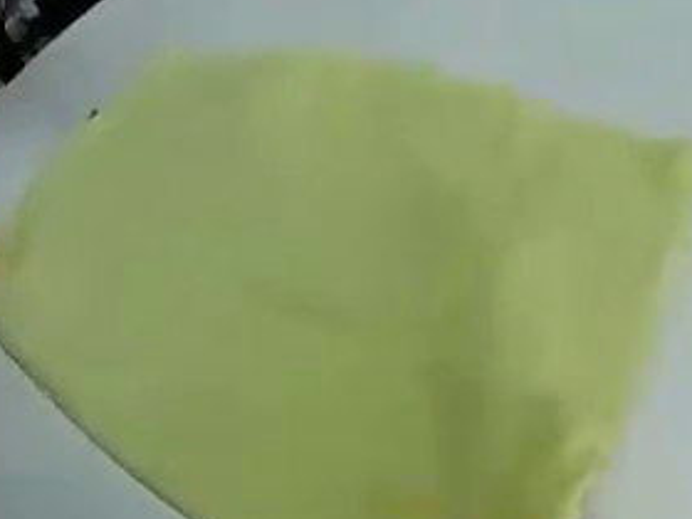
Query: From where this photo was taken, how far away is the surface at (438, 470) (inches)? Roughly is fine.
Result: 5 inches
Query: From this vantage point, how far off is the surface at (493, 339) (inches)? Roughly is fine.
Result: 6 inches
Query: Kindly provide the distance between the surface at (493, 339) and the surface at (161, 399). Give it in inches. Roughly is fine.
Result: 5 inches
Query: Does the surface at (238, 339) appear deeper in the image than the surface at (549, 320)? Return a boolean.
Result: True
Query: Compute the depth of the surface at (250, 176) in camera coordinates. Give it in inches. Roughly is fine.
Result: 10 inches
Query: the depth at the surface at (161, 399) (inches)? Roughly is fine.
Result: 7 inches
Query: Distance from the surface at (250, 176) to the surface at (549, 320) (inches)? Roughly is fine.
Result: 6 inches
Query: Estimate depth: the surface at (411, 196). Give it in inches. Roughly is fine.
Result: 8 inches
